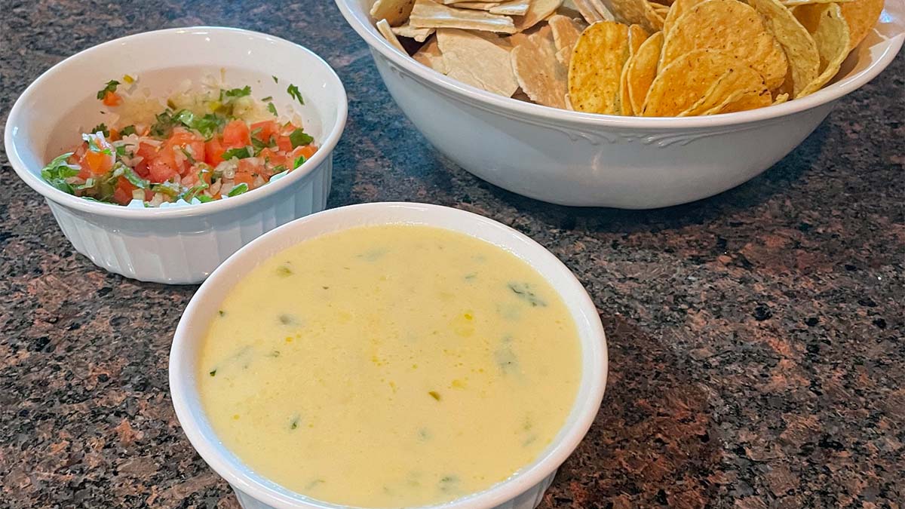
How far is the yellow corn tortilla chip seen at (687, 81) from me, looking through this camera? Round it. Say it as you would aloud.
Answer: Fifty-one centimetres.
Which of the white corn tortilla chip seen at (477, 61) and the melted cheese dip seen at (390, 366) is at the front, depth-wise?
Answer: The melted cheese dip.
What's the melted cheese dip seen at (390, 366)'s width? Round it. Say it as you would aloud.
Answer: Fourteen centimetres.
